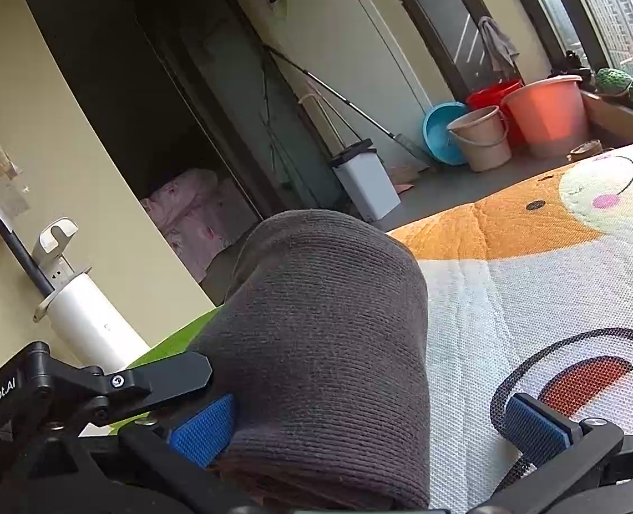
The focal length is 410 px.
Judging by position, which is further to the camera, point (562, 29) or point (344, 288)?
point (562, 29)

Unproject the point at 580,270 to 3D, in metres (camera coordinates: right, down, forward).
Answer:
(0.131, 0.004, 0.178)

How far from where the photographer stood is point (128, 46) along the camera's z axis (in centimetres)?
155.6

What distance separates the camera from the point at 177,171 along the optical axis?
2.063m

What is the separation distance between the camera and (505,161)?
1.808 metres

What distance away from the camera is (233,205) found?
2.435 meters

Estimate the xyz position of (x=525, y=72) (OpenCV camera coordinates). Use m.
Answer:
(1.156, -1.106, 2.017)

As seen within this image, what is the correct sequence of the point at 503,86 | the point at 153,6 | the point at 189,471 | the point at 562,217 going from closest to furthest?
the point at 189,471 → the point at 562,217 → the point at 153,6 → the point at 503,86

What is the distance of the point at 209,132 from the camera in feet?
5.576

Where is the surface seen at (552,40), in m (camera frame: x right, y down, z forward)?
(1.246, -1.255, 1.810)

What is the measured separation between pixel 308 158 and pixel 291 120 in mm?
266

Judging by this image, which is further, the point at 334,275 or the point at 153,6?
the point at 153,6

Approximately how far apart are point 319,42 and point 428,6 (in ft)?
2.180

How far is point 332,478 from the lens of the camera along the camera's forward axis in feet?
0.330

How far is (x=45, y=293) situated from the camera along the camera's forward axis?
2.239 ft

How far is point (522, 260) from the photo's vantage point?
0.213 m

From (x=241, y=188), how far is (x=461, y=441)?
5.691 ft

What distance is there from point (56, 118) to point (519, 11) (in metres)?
2.284

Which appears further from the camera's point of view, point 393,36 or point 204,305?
point 393,36

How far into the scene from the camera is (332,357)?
12.4 centimetres

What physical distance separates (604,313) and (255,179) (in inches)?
67.42

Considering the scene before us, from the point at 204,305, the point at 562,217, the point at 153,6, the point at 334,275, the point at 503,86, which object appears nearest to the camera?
the point at 334,275

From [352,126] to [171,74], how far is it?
45.56 inches
